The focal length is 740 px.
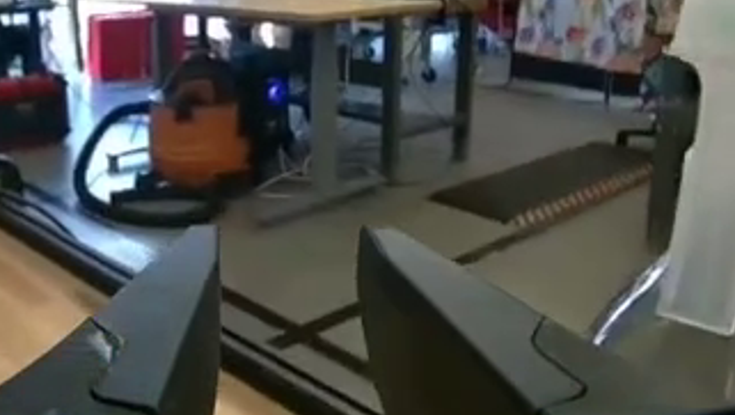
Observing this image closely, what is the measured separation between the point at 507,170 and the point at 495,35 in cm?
247.0

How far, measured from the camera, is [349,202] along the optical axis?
330.9cm

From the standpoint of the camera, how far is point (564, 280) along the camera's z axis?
266.1 cm

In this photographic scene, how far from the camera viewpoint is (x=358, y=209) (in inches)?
127.91

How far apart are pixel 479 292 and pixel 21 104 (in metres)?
4.239

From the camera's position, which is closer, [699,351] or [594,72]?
[699,351]

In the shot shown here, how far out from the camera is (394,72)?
11.383ft

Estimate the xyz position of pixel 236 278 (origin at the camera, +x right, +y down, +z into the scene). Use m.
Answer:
(-0.453, 0.243, 2.562)

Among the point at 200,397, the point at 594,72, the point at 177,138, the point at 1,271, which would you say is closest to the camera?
the point at 200,397

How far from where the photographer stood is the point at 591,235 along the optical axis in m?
3.048

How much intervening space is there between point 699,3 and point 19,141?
4.242m

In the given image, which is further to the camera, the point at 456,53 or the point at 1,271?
the point at 456,53

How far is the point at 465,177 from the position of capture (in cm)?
369.5

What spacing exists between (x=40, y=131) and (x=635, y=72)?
3.787m

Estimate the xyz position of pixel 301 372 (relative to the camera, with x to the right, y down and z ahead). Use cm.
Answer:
(-4.0, 9.6, 44.7)

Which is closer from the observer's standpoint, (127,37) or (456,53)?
(456,53)

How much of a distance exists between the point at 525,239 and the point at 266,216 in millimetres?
1006

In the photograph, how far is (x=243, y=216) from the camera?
3107 millimetres

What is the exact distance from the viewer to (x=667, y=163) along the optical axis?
283.7cm

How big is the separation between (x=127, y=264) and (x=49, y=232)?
4.26 inches

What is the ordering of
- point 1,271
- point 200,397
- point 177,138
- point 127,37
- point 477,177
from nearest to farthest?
1. point 200,397
2. point 1,271
3. point 177,138
4. point 477,177
5. point 127,37

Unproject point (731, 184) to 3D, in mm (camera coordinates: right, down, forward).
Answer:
(55, -4, 126)

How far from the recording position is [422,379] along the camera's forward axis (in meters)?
0.086
